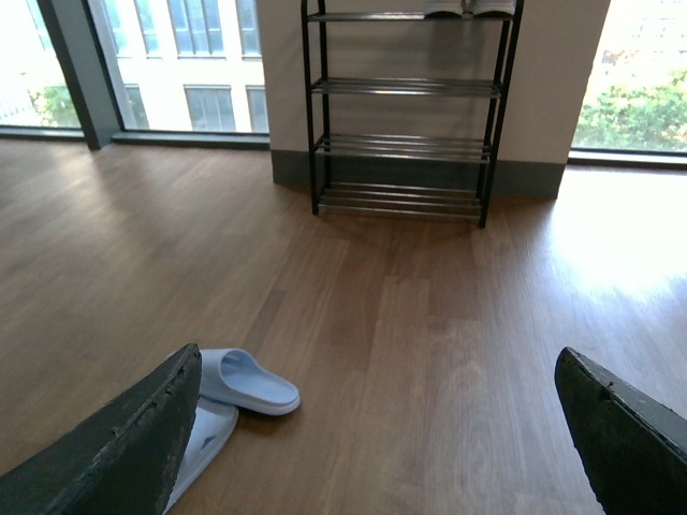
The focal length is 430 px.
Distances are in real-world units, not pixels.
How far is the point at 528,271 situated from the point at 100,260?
1.072 m

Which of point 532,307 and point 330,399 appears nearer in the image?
point 330,399

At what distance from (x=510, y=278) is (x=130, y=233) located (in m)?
1.019

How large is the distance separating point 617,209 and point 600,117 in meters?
0.412

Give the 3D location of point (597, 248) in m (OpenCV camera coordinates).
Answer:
(0.690, -0.039, 1.154)

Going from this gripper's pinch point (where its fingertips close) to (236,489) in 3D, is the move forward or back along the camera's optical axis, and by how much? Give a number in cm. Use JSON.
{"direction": "forward", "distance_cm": 49.3}

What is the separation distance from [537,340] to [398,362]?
0.282 m

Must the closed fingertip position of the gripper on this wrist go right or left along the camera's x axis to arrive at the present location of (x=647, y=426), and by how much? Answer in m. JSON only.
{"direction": "right", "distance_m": 0.044}

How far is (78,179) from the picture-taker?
60.17 inches

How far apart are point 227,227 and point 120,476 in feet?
3.969

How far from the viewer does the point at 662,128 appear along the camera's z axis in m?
1.528

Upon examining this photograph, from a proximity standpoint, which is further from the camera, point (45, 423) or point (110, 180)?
point (110, 180)

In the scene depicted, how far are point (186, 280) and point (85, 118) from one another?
1.200 m

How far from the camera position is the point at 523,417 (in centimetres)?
68.4

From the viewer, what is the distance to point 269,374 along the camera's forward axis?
69.9 cm

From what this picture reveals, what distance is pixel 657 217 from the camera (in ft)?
4.346

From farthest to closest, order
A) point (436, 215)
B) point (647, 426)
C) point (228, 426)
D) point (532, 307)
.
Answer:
point (436, 215) > point (532, 307) > point (228, 426) > point (647, 426)

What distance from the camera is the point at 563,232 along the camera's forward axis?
123.1 centimetres

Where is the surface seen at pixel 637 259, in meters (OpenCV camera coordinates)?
(0.765, -0.010, 1.105)

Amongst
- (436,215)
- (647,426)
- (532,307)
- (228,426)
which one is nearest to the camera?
(647,426)

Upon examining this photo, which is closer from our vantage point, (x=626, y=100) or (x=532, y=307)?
(x=532, y=307)

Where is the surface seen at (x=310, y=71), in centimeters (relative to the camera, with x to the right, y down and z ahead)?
(-9.7, -56.1, 124.7)

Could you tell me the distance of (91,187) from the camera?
1473mm

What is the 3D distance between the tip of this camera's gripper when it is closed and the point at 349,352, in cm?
72.2

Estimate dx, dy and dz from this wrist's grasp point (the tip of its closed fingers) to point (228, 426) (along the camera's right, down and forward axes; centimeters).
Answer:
(-18.4, 22.7, 54.8)

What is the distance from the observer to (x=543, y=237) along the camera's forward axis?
1205mm

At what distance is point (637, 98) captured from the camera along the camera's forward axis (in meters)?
1.494
